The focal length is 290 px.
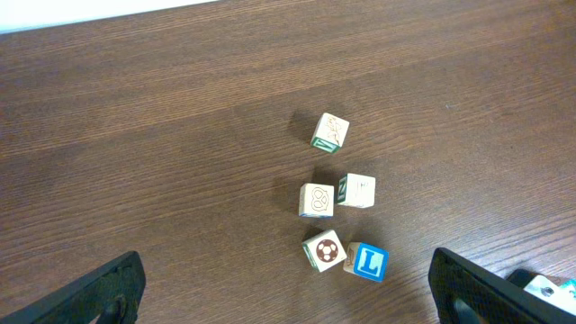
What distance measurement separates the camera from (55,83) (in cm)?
31.7

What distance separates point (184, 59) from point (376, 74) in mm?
240

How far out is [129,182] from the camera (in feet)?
0.987

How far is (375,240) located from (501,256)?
0.154 metres

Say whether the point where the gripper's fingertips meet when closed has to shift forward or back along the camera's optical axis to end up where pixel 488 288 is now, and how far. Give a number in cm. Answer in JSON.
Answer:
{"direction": "back", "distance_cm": 2.6}

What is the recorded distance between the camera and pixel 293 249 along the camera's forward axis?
12.03 inches

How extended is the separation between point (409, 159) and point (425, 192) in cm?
4.2

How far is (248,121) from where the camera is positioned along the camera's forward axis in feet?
1.104

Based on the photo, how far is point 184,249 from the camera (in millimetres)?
291

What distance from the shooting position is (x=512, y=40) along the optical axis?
42.7 cm

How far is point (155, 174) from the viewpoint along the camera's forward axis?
1.006 feet

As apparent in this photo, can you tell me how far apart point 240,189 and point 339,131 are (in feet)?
0.403

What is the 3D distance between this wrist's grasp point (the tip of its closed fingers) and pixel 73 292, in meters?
0.057

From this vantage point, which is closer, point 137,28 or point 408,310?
point 408,310

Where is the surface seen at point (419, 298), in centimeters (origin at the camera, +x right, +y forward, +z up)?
(14.0, 31.0, -14.5)

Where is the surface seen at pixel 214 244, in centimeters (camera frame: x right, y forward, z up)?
(-7.6, 29.6, -8.3)

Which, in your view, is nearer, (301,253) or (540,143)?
(301,253)

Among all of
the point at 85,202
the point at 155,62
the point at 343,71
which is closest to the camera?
the point at 85,202

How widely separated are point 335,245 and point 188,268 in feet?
0.479

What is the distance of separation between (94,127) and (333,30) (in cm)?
31.1

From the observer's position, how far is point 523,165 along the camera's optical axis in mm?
372

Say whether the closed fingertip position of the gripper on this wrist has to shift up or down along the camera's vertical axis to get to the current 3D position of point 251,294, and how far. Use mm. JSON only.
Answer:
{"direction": "down", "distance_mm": 97}

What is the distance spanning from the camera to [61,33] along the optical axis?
0.333 meters

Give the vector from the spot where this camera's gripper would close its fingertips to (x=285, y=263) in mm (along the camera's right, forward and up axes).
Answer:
(-3, 206, -70)

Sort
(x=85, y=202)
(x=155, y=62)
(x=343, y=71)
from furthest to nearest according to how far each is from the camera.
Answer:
(x=343, y=71), (x=155, y=62), (x=85, y=202)

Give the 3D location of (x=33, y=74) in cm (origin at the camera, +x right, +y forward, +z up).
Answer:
(-28.0, 31.7, 9.7)
